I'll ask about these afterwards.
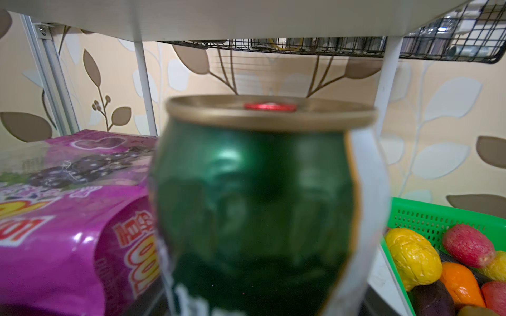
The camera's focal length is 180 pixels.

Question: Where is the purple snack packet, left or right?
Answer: Left.

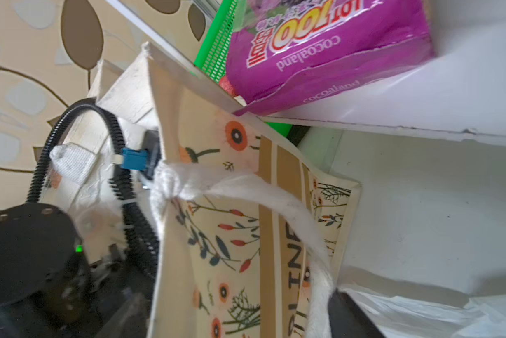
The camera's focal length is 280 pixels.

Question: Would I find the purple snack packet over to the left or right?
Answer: Right.

